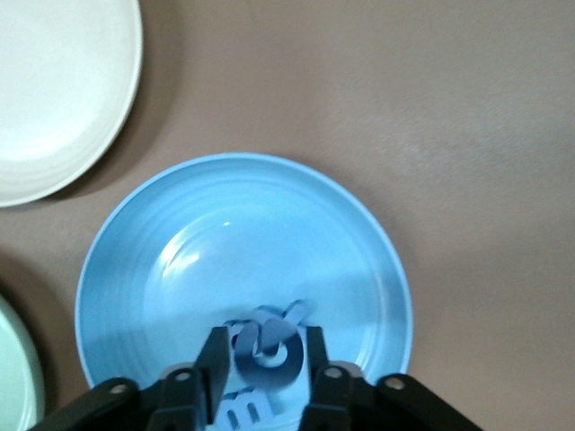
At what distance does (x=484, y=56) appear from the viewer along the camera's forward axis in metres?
0.209

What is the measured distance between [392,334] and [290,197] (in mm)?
99

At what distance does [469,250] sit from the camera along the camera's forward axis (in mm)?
215

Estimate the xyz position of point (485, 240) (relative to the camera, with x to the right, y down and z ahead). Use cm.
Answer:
(12.2, 1.4, 21.4)

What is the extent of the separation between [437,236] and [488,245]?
32mm

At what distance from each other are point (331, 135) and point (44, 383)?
0.847ft

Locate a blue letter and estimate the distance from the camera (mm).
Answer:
[267,343], 156 mm

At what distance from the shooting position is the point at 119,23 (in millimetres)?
214

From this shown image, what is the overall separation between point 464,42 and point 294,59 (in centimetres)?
10.4

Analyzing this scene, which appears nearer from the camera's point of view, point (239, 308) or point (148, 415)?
point (148, 415)

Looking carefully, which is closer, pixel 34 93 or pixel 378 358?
pixel 378 358

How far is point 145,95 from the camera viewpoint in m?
0.224

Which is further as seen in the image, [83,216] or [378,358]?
[83,216]

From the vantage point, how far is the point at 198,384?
0.111 m

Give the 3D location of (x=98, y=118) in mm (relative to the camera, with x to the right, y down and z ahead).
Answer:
(-123, -63, 222)

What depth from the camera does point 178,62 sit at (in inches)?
8.71

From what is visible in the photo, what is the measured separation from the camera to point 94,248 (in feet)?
0.671

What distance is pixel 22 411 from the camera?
0.772 ft
